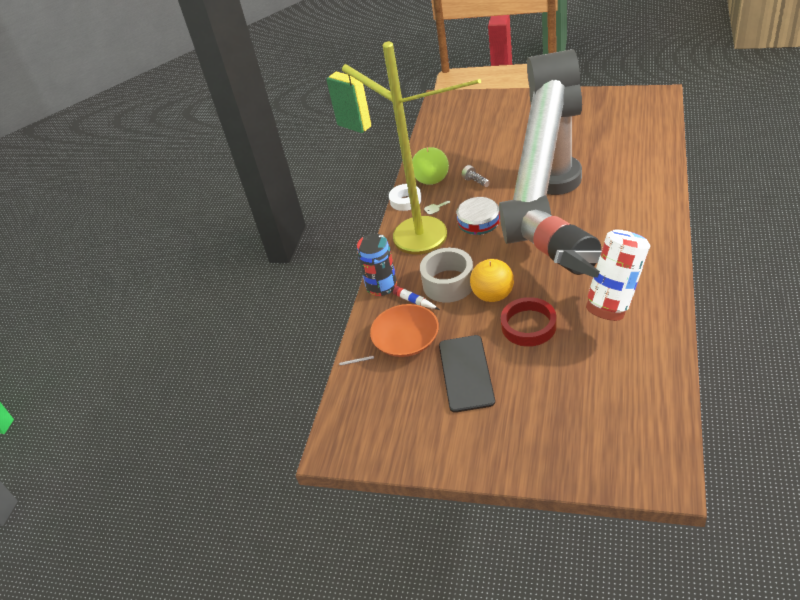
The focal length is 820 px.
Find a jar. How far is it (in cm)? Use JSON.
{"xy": [617, 274], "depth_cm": 128.0}
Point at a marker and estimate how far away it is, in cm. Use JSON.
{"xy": [413, 297], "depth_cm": 149.8}
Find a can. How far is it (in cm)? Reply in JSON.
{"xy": [478, 216], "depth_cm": 160.5}
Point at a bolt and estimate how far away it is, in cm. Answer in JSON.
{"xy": [473, 175], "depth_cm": 172.7}
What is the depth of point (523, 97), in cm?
195.2
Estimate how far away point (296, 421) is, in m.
2.497
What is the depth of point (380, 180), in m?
3.319
